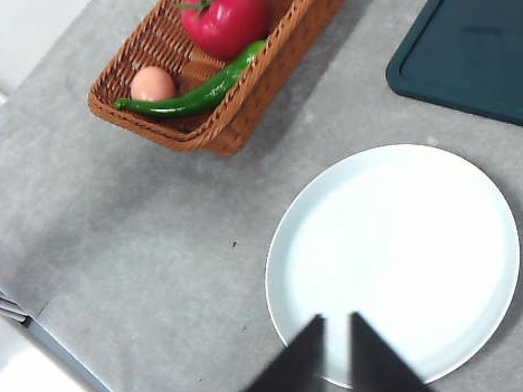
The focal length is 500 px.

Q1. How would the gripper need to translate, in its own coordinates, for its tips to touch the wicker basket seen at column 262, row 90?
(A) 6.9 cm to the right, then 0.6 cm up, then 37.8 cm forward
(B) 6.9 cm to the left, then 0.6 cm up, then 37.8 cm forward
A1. B

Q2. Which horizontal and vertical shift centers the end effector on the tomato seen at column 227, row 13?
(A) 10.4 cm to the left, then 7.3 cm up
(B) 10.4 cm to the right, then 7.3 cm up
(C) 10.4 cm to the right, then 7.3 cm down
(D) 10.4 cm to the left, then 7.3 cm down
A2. A

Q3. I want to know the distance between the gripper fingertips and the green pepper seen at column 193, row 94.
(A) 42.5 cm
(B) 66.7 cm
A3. A

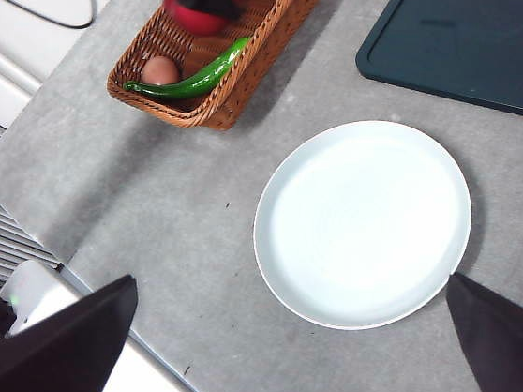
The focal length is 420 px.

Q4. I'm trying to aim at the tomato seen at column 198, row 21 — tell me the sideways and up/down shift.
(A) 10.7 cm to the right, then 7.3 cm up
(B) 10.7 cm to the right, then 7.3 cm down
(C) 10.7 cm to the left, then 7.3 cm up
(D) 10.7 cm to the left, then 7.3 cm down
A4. C

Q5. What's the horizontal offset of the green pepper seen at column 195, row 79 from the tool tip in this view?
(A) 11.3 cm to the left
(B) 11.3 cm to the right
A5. A

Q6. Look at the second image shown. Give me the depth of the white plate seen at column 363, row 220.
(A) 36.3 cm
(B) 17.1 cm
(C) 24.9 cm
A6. A

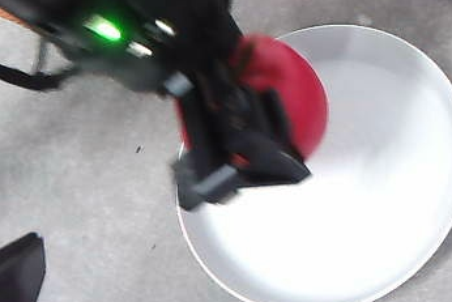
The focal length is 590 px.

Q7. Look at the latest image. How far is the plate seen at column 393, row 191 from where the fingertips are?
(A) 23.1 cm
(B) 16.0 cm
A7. A

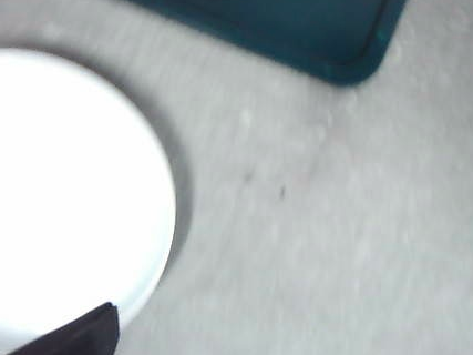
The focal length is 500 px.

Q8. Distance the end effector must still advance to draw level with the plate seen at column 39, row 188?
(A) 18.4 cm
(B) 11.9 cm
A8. A

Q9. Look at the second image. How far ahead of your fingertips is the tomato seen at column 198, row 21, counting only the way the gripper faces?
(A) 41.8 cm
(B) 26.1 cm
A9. A

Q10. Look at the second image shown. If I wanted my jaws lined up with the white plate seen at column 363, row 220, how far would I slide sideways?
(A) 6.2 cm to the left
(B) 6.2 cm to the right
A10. B

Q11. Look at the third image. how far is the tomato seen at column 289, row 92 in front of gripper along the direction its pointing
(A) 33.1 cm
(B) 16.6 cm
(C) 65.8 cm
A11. B

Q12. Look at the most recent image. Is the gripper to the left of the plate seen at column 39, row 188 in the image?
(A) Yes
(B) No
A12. B

